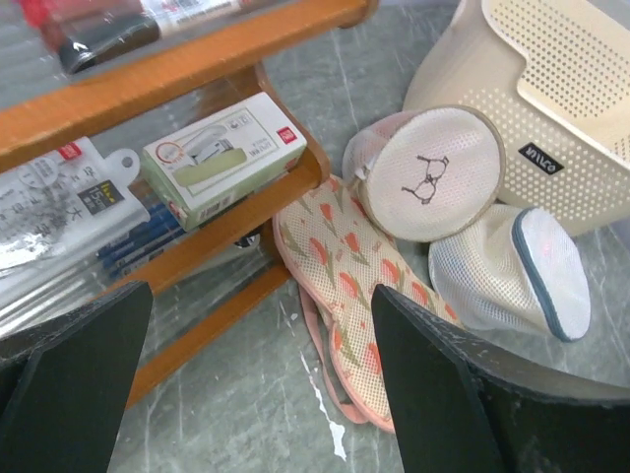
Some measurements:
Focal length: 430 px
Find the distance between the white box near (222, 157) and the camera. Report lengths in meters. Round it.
It's 0.29 meters away.
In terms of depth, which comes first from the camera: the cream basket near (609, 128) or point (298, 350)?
Point (298, 350), by the look of it.
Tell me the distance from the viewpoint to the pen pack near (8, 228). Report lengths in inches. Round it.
I'd estimate 10 inches.
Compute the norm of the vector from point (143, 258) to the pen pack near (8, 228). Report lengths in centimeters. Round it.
They're about 8 centimeters apart.
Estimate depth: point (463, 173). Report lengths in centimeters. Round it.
48 centimeters.
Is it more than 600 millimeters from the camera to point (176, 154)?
no
